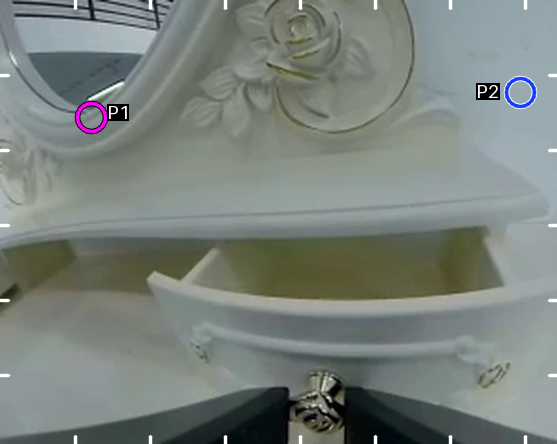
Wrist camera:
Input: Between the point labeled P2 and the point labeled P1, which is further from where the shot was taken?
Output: The point labeled P1, by depth.
